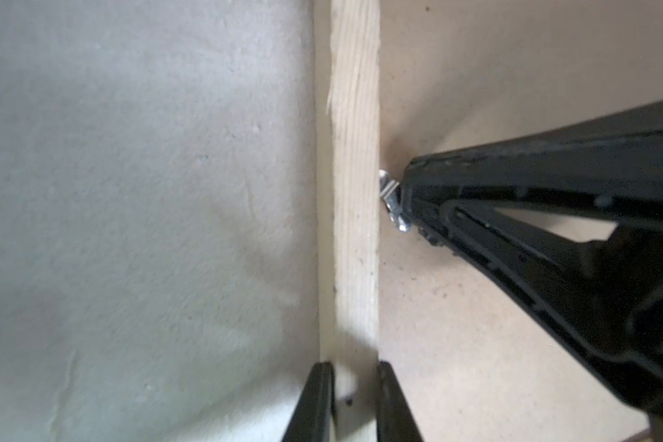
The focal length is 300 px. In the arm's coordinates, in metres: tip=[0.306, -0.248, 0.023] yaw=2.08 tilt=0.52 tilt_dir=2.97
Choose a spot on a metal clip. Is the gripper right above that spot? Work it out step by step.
Metal clip: at (390, 187)
Spot straight below the gripper: (341, 364)
Gap right in the image ≈ 0.016 m
Gap up in the image ≈ 0.057 m
Image right, in the arm's axes = (cos(yaw), sin(yaw)) = (cos(2.08), sin(2.08)) = (-0.487, 0.873)
Image up, in the arm's axes = (-sin(yaw), cos(yaw)) = (-0.873, -0.487)
Move = gap right · image right + gap up · image up = 0.016 · (-0.487, 0.873) + 0.057 · (-0.873, -0.487) = (-0.058, -0.014) m
Target = tip + move = (0.306, -0.248) + (-0.058, -0.014) = (0.248, -0.262) m
Distance to move = √((-0.058)² + (-0.014)²) = 0.060 m
Lined up (within 0.02 m)? 0.060 ≥ 0.02, so no
